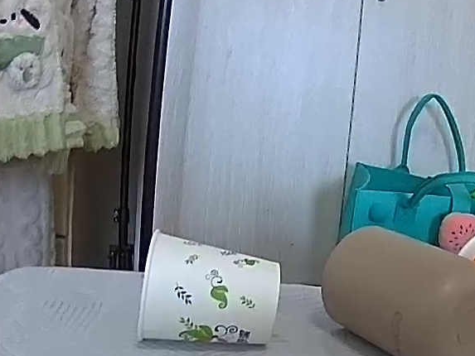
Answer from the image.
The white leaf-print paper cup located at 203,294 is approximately 7.9 cm in width.
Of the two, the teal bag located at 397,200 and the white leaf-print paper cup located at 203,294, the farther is the teal bag.
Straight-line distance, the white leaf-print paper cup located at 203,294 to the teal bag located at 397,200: 62.1 cm.
